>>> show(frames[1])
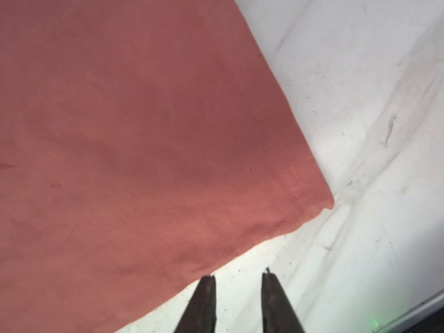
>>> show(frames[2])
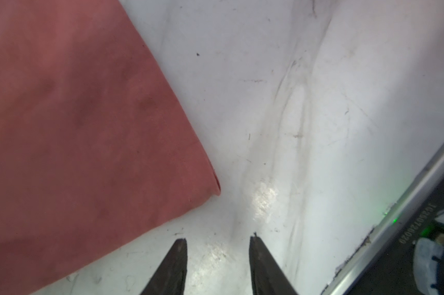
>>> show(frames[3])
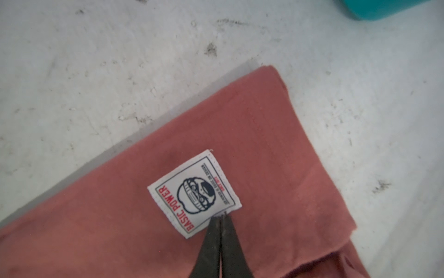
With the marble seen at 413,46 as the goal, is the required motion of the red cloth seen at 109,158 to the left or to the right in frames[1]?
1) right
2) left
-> 1
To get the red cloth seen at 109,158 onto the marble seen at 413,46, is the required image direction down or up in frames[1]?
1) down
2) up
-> 2
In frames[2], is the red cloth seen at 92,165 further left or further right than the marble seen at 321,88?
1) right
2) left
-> 2
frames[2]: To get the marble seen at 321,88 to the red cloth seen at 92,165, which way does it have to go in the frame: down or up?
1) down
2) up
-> 1
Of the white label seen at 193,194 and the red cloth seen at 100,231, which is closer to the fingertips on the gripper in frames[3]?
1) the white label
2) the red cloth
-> 1
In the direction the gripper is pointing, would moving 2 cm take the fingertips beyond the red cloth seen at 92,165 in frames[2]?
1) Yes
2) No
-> 2
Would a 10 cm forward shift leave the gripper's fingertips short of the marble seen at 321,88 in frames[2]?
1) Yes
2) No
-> 2
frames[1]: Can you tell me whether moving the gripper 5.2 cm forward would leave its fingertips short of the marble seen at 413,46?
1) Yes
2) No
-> 1
